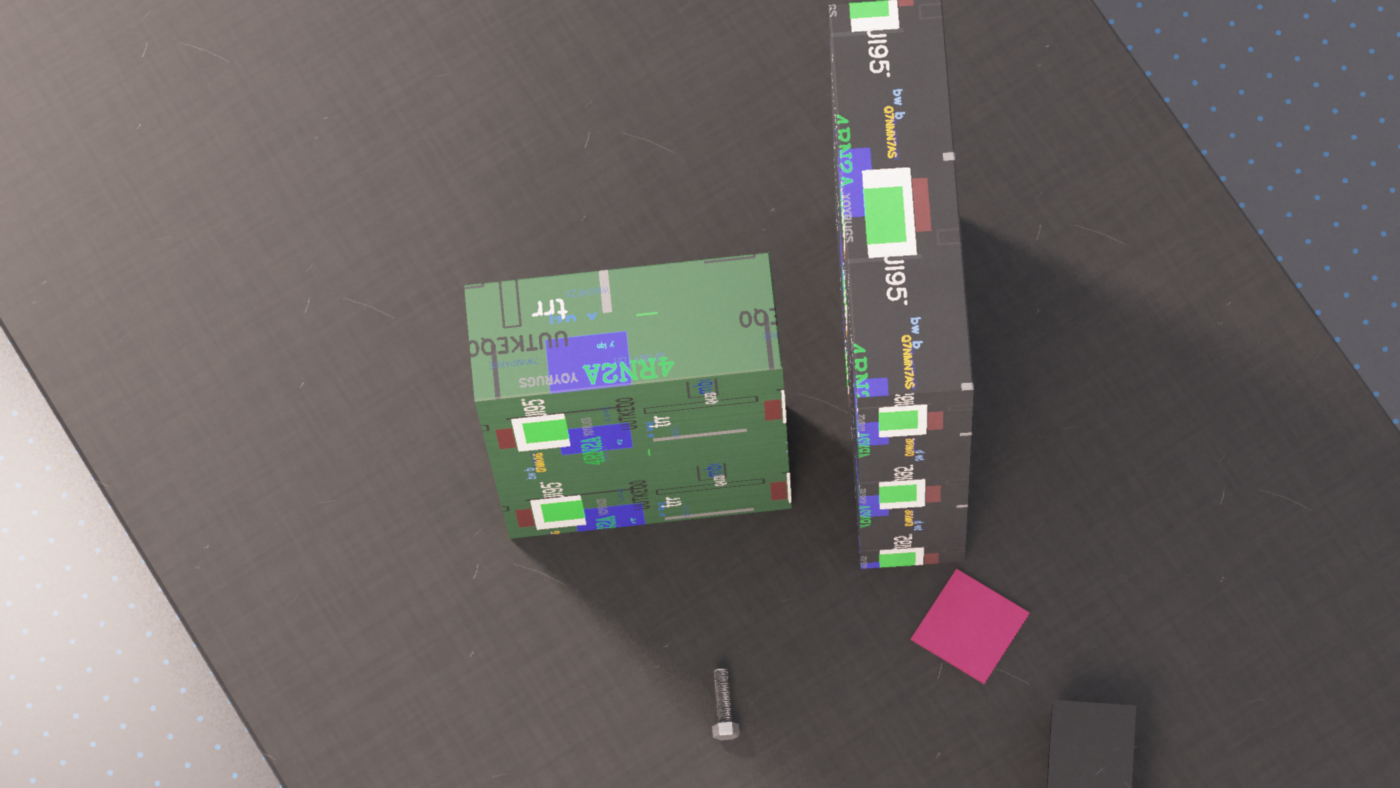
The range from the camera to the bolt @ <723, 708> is 261 centimeters.
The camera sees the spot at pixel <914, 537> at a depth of 259 centimeters.
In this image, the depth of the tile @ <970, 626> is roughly 263 centimeters.
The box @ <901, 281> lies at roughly 238 centimeters from the camera.
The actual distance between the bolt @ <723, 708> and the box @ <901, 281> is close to 33 centimeters.
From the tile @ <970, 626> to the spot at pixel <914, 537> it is 7 centimeters.
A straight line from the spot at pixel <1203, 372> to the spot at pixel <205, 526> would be 56 centimeters long.
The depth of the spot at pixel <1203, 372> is 267 centimeters.
